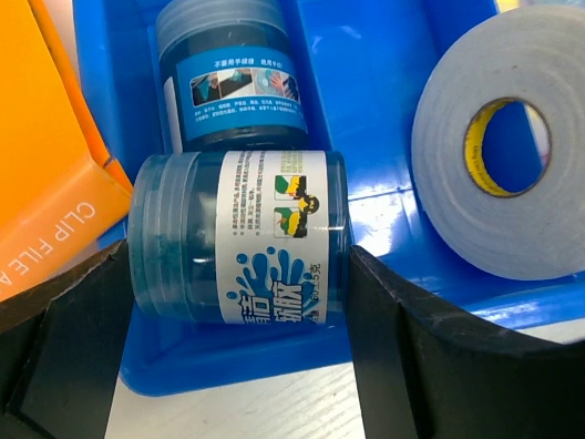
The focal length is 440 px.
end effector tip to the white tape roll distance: 133 mm
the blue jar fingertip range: 23 mm
